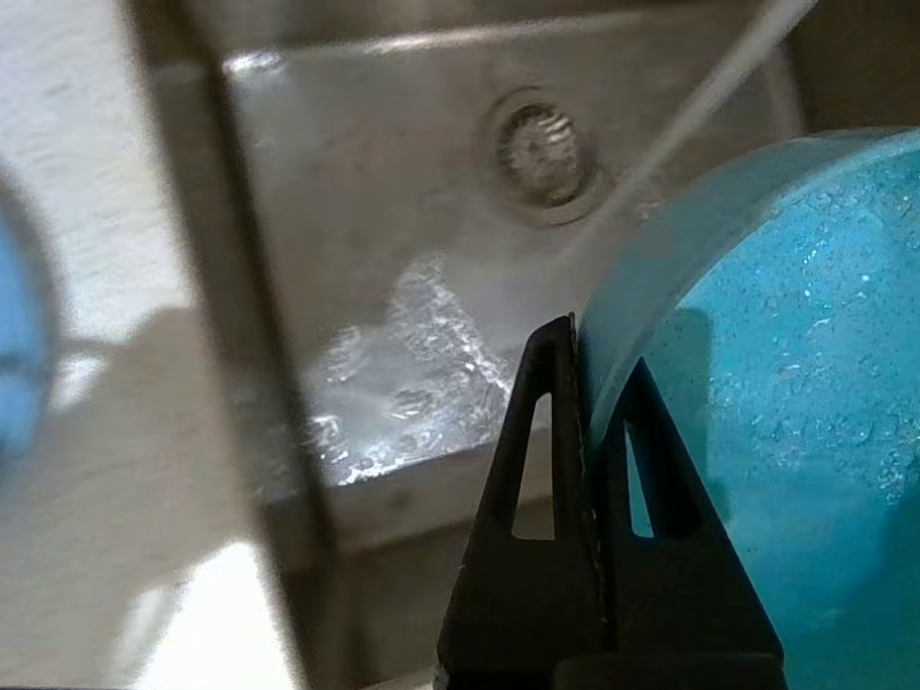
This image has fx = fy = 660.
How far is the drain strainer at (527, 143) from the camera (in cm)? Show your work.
Actual size ~ 11.2 cm
Endpoints: (496, 103), (583, 214)
Size in pixels = sqrt((583 - 496)**2 + (214 - 103)**2) = 141 px
Depth = focal length * actual size / size in pixels = 660 * 11.2 / 141 = 52.4 cm
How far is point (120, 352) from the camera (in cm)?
25.0
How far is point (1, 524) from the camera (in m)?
0.235
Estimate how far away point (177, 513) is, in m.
0.255
